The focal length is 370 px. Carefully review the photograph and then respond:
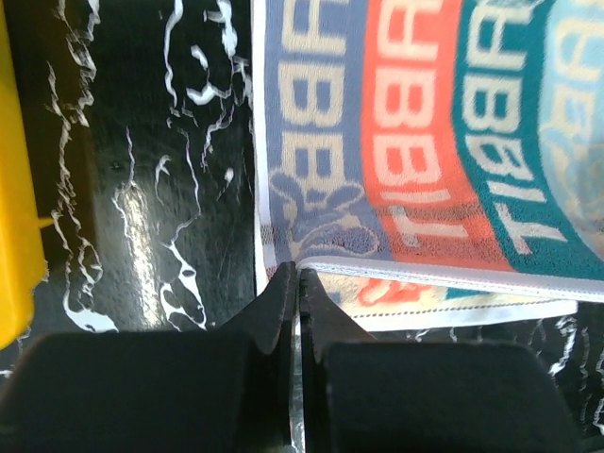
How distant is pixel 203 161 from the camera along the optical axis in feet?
0.716

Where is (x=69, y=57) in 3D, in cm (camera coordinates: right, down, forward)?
(-12.5, -9.2, 19.4)

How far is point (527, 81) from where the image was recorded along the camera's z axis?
24.1 centimetres

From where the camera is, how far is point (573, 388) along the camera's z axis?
0.316m

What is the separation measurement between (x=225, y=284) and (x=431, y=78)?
186mm

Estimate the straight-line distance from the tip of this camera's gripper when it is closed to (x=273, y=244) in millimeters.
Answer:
59

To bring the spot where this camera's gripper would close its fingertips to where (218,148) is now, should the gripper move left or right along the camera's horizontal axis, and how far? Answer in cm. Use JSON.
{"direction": "left", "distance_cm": 4.9}

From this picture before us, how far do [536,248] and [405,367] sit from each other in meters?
0.186

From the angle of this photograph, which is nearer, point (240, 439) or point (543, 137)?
point (240, 439)

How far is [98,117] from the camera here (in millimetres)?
202

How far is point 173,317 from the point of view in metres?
0.232

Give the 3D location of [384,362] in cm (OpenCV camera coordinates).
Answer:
(0.7, 1.2, 3.3)

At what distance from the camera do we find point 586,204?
23.2 cm

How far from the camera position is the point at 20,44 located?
18.9 cm

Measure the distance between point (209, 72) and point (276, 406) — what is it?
19.8cm

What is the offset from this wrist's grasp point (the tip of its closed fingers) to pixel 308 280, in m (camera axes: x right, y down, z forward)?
(0.003, -0.002, -0.026)

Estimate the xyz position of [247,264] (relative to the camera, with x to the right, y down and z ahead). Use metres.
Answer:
(-0.036, 0.022, 0.236)

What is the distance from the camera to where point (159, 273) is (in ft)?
0.738

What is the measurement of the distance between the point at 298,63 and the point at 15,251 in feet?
0.564

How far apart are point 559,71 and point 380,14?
128mm

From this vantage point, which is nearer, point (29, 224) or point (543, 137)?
point (29, 224)

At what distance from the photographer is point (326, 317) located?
9.1cm

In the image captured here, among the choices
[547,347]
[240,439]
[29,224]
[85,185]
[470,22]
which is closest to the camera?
[240,439]

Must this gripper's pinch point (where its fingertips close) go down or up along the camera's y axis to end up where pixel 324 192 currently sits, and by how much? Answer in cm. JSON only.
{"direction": "up", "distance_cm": 4.2}

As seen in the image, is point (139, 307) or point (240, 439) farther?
point (139, 307)

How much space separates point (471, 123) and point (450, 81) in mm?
31

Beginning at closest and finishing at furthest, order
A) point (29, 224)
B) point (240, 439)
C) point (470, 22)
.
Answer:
point (240, 439)
point (29, 224)
point (470, 22)
